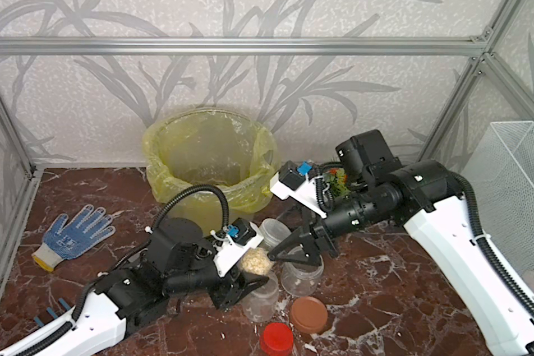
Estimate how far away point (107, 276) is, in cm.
56.6
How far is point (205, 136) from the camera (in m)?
0.99
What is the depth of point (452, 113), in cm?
109.1
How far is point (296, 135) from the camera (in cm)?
119.5
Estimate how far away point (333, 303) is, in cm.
95.6
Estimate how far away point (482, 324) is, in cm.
46.5
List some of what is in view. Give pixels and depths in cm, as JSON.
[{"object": "red jar lid", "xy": [277, 339], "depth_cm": 88.6}, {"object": "brown jar lid", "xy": [308, 315], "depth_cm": 92.1}, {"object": "blue dotted white work glove", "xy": [64, 241], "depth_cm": 105.9}]
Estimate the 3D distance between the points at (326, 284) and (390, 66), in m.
0.57
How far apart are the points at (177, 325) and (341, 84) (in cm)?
72.9
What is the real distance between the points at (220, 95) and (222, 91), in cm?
1.4
